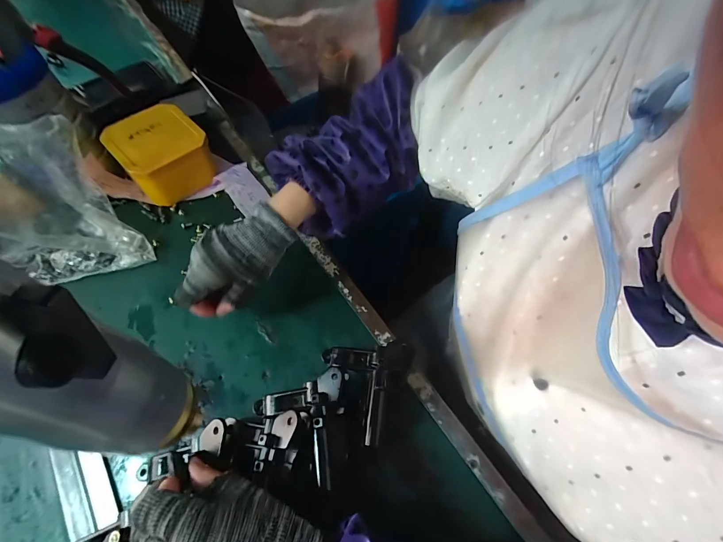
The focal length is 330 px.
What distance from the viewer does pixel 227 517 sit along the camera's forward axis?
19.9cm

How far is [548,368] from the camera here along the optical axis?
0.743 feet

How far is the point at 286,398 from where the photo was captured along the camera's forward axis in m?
0.304

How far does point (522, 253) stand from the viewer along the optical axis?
0.787 ft

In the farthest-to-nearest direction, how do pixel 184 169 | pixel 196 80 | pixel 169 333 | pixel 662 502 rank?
pixel 196 80 > pixel 184 169 > pixel 169 333 > pixel 662 502

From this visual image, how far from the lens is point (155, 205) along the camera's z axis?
43.6 cm

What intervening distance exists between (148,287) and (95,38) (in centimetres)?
68.1

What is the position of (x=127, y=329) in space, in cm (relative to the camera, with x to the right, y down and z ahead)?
(-25.5, 6.3, 35.7)

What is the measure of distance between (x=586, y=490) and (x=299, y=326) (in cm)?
27.7

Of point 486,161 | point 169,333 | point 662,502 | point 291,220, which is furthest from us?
point 169,333

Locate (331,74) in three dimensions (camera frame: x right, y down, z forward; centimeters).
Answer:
(-8.5, -56.1, 93.6)

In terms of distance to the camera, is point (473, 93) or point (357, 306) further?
point (357, 306)

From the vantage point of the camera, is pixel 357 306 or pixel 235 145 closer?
pixel 357 306

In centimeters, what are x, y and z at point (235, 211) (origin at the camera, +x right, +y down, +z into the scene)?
(-16.5, -7.8, 43.1)

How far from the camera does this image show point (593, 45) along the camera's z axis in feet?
0.588

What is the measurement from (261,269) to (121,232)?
0.760ft

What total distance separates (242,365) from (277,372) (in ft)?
0.126

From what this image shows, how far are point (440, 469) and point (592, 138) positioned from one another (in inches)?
11.52

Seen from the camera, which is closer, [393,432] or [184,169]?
[393,432]

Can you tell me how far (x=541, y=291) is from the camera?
22.0 cm

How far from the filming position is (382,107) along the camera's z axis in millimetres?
317

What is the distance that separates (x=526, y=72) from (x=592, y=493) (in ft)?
0.886

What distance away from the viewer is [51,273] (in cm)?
38.1
